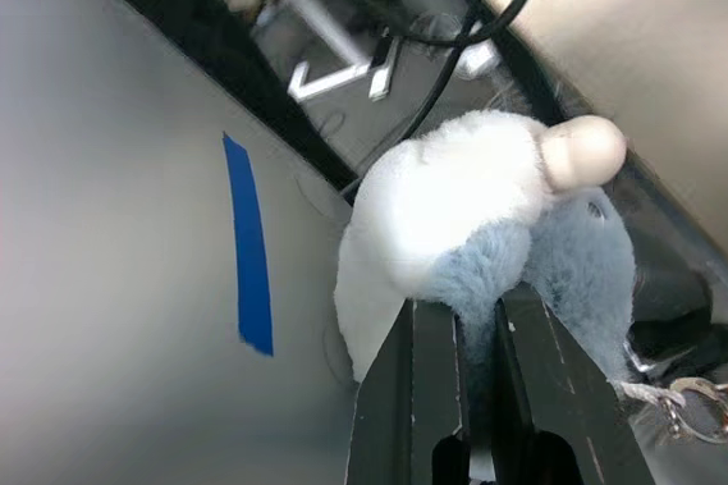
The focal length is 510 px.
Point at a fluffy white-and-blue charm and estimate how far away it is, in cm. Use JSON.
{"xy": [449, 209], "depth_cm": 9.0}
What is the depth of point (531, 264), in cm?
9.7
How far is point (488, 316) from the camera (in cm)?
8.2
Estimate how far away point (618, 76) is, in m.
0.23
